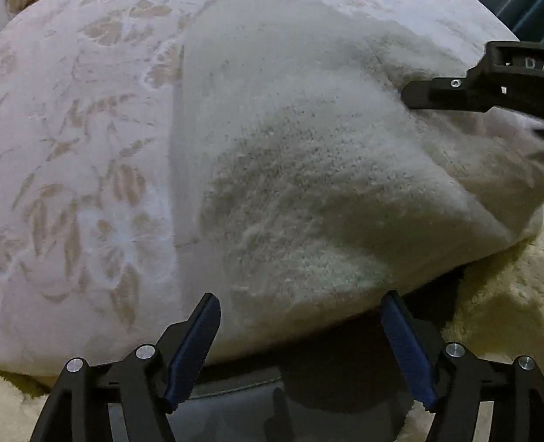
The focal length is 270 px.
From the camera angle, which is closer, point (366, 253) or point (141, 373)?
point (141, 373)

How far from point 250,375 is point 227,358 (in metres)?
0.018

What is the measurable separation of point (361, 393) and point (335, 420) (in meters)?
0.027

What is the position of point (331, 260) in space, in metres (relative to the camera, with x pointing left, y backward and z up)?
(-0.027, -0.120, -0.018)

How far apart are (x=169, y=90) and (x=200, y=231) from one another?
0.128m

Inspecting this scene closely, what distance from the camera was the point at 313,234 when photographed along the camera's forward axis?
12.2 centimetres

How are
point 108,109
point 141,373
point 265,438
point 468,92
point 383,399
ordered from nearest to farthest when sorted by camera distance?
point 141,373, point 468,92, point 265,438, point 383,399, point 108,109

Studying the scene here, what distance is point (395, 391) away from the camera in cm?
15.5

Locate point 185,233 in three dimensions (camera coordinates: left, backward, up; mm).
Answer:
(53, -158, -7)

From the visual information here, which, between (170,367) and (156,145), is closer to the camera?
(170,367)

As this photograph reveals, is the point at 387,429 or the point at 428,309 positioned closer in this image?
the point at 387,429

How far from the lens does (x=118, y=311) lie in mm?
138

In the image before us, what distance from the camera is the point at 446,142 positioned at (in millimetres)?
121

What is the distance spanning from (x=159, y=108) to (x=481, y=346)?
0.320 metres

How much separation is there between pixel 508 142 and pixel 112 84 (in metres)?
0.316

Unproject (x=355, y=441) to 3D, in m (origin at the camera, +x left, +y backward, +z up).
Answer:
(-0.053, -0.135, -0.155)

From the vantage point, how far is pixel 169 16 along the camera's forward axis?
24.2cm

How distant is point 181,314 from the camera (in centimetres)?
14.3

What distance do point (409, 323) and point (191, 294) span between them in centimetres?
11.6

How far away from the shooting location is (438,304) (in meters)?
0.193

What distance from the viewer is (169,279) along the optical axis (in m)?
0.149

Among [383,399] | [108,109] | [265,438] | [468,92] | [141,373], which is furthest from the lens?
[108,109]

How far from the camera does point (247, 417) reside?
0.442 feet
